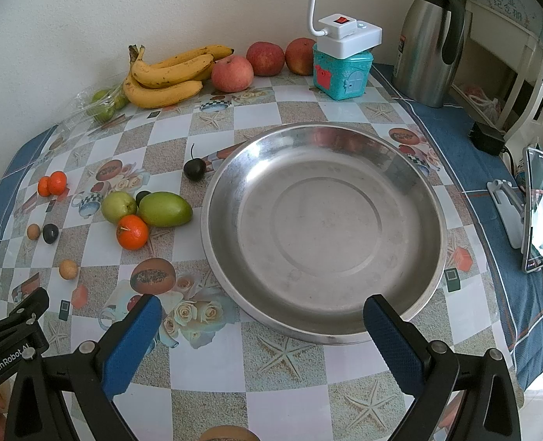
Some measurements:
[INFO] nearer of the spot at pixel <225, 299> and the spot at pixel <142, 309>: the spot at pixel <142, 309>
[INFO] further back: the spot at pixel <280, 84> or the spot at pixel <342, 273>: the spot at pixel <280, 84>
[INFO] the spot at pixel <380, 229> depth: 23 centimeters
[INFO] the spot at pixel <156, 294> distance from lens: 20 centimeters
